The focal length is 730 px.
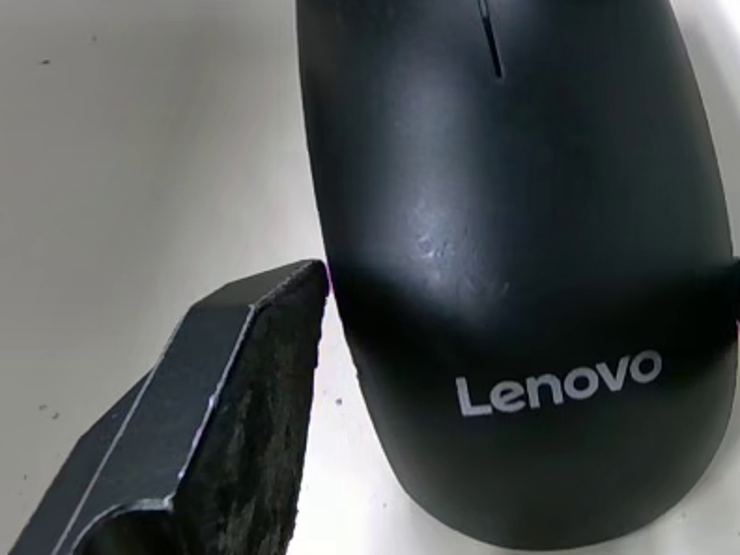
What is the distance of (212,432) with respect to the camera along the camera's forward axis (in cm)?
6.5

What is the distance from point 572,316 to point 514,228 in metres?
0.014

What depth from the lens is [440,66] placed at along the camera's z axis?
106 mm

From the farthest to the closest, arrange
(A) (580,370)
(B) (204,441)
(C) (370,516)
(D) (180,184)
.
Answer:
(D) (180,184) > (C) (370,516) > (A) (580,370) > (B) (204,441)

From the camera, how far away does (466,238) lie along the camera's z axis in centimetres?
9.7

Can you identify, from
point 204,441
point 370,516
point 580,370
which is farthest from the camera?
point 370,516

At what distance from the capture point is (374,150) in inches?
4.23

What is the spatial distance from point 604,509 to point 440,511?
0.076 ft

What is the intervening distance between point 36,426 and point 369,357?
0.061 meters

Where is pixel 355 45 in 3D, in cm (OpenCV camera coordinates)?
(-0.2, -3.7, 11.5)

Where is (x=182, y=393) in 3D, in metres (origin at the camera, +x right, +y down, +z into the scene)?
(-0.016, 0.010, 0.068)

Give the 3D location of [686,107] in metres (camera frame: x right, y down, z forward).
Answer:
(0.048, -0.026, 0.107)

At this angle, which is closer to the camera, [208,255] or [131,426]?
[131,426]

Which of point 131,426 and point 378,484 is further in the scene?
point 378,484

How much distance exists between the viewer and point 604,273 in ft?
0.303

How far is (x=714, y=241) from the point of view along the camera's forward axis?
0.098m

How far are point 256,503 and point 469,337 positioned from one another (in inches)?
1.35

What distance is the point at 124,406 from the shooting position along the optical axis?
0.068 m

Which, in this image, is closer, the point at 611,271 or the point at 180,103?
the point at 611,271

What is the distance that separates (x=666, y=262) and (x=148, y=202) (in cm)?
9.4

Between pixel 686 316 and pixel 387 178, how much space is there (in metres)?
0.045

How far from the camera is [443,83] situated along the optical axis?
4.14 inches

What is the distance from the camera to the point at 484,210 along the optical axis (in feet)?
0.318
